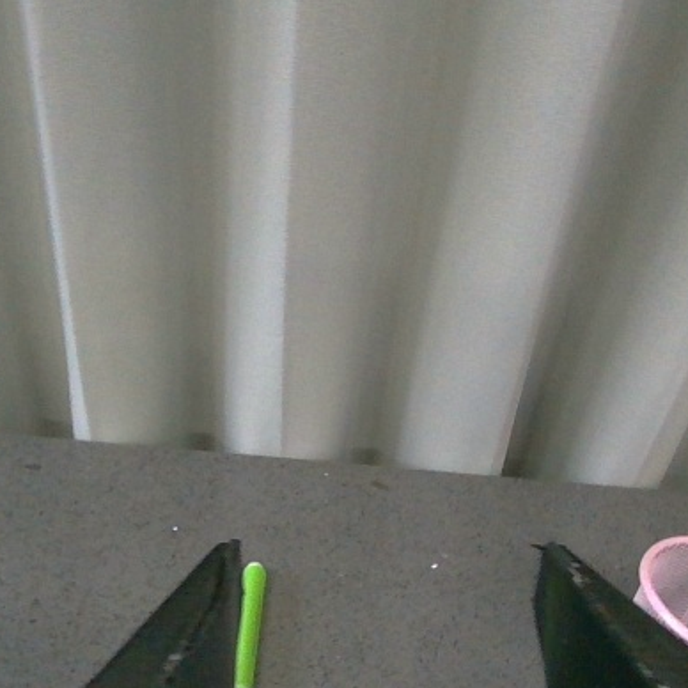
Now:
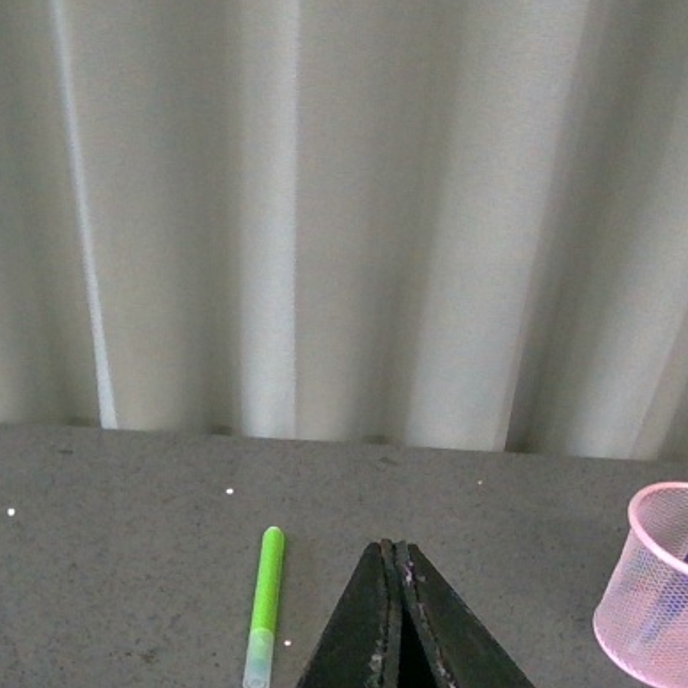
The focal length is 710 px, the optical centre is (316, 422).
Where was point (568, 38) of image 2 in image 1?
[595, 40]
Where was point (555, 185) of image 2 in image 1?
[571, 200]
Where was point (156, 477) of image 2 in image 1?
[131, 499]
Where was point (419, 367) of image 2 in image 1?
[415, 385]
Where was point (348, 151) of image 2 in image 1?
[347, 155]
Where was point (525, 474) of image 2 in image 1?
[523, 502]
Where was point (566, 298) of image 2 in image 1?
[574, 317]
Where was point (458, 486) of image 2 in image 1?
[452, 515]
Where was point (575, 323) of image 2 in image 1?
[582, 343]
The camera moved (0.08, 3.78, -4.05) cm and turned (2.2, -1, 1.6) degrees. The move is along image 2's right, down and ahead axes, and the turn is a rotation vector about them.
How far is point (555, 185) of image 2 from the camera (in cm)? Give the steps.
Same point in image 1: (571, 200)
Lens distortion: small
Corrected for the turn = (571, 200) rotated by (-2.2, 1, -1.6) degrees = (576, 221)
Parallax in y = 221 - 185 = 36 px
Pixels from centre = 221 - 422 = -201 px
Depth = (focal length * move down - pixels from centre * move ahead) / parallax = (710 * 3.78 - (-201) * (-4.05)) / 36 = (2683.8 - 814.05) / 36 = 1869.75 / 36 = 51.9 cm
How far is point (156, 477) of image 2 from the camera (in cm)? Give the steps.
Same point in image 1: (131, 499)
Lens distortion: small
Corrected for the turn = (131, 499) rotated by (-2.2, 1, -1.6) degrees = (146, 531)
Parallax in y = 531 - 477 = 54 px
Pixels from centre = 531 - 422 = 109 px
Depth = (focal length * move down - pixels from centre * move ahead) / parallax = (710 * 3.78 - 109 * (-4.05)) / 54 = (2683.8 - (-441.45)) / 54 = 3125.25 / 54 = 57.9 cm
